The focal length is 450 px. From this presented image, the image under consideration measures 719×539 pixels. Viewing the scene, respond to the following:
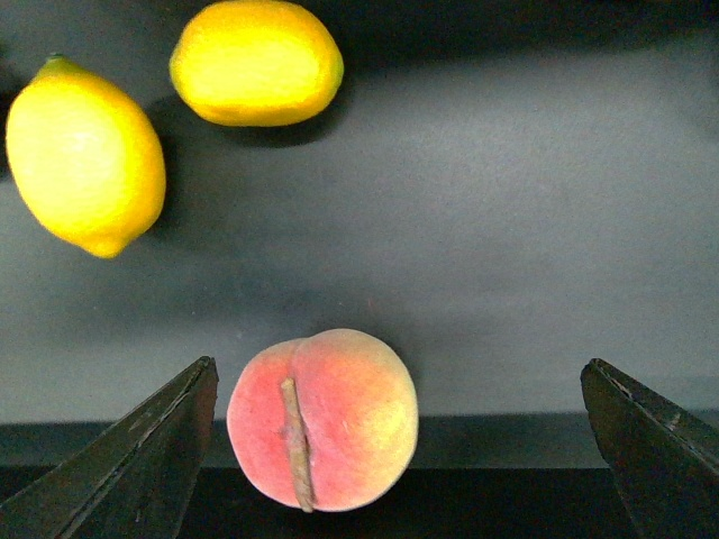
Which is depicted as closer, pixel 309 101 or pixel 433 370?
pixel 309 101

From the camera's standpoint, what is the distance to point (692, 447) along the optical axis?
7.1 cm

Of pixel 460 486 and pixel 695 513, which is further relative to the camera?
pixel 460 486

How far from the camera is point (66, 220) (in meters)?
0.197

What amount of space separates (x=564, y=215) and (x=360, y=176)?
10.5 centimetres

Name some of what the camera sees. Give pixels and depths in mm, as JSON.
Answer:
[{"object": "peach", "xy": [321, 418], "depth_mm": 171}, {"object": "shelf", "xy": [527, 225], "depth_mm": 224}]

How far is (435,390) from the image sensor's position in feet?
0.764

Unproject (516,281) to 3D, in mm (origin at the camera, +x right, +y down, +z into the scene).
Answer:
(79, 3, 225)

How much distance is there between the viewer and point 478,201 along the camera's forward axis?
0.745 feet

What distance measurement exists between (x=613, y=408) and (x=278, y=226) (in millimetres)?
189

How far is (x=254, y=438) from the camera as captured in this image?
178mm

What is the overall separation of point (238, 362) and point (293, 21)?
0.172m

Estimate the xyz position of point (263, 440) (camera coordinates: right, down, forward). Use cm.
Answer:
(-3.8, 6.6, 17.7)

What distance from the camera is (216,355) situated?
25.0 cm

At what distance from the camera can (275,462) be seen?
0.576 feet

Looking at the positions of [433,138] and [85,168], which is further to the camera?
[433,138]

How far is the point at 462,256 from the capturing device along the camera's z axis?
0.229 metres

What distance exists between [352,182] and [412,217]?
3.7 cm
